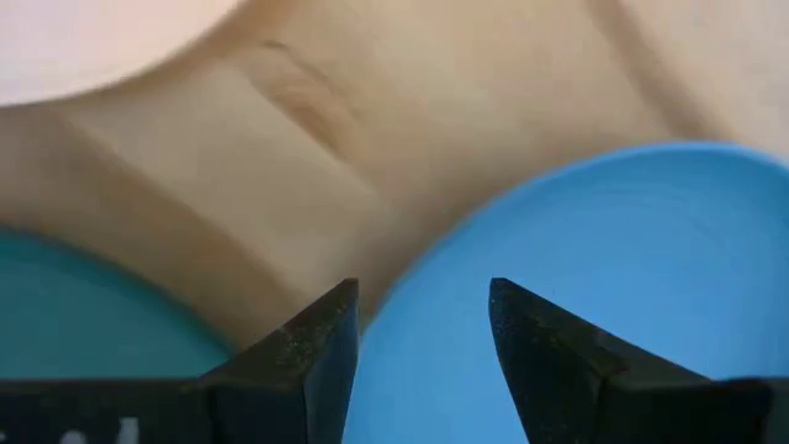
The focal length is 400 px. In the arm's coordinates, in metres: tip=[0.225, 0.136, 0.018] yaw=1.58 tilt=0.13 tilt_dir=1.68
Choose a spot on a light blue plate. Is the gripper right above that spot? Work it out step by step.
Light blue plate: pixel (642, 236)
Going straight down, the gripper lands at: (411, 245)
Error right in the image: about 0.087 m
Error up in the image: about -0.001 m
Image right, in the arm's axes = (cos(yaw), sin(yaw)) = (cos(1.58), sin(1.58)) = (-0.009, 1.000)
Image up, in the arm's axes = (-sin(yaw), cos(yaw)) = (-1.000, -0.009)
Move = error right * image right + error up * image up = 0.087 * (-0.009, 1.000) + (-0.001) * (-1.000, -0.009) = (0.000, 0.087) m
Goal = tip + move = (0.225, 0.136) + (0.000, 0.087) = (0.225, 0.223) m
Distance to move = sqrt(0.000^2 + 0.087^2) = 0.087 m
Lined up (within 0.02 m)? 0.087 >= 0.02, so no
